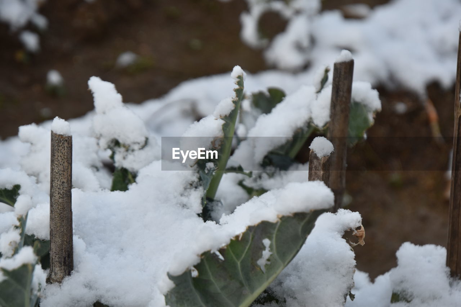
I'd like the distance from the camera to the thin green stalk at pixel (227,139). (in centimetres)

72.3 cm or so.

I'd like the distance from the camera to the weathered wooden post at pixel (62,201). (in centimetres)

60.9 cm or so.

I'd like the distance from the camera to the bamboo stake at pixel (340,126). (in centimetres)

77.8 cm or so.

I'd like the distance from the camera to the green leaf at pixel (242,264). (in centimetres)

59.2 cm or so.

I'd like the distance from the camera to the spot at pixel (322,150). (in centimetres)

60.4 cm or so.

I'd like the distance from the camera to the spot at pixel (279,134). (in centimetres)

82.9 cm or so.

